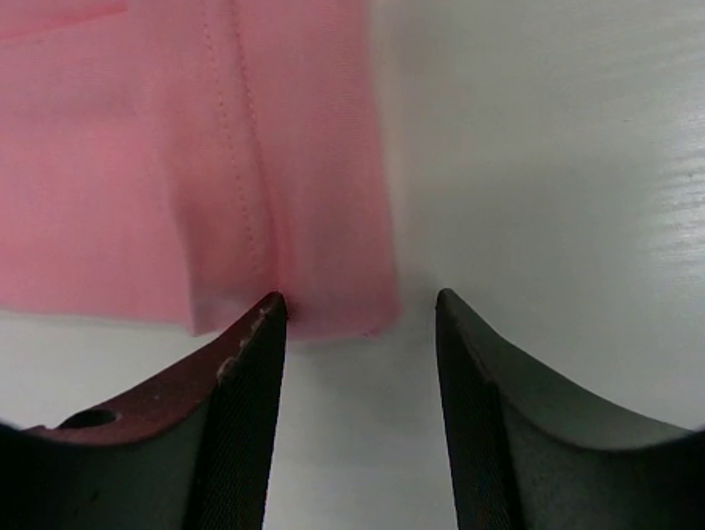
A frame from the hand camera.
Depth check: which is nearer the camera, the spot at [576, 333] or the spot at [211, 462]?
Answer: spot at [211, 462]
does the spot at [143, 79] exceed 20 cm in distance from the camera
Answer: No
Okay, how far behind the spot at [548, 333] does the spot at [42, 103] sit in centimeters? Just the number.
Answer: 2.9
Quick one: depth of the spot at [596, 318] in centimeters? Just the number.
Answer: 14.0
